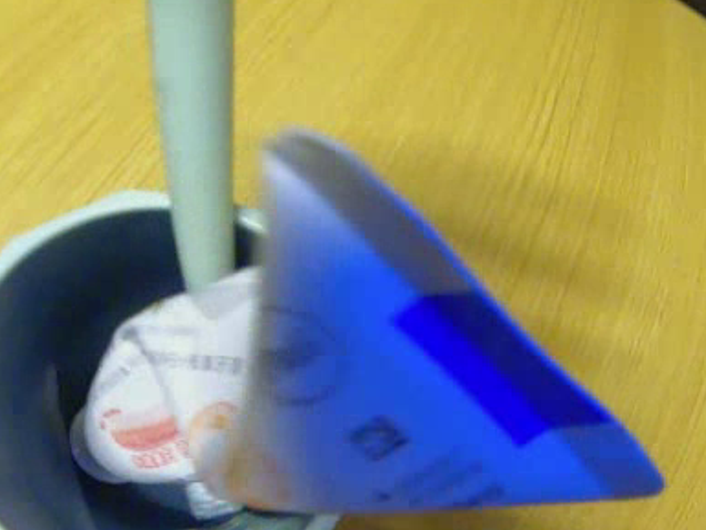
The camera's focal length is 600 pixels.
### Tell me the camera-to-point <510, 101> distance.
approximately 30.8 centimeters

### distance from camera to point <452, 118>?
approximately 29.9 centimeters

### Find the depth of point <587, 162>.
approximately 30.2 centimeters

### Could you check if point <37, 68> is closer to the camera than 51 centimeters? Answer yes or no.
yes

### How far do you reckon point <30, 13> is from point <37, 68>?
approximately 6.1 centimeters

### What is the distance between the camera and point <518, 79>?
approximately 31.5 centimeters

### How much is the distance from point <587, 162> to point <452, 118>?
approximately 8.1 centimeters

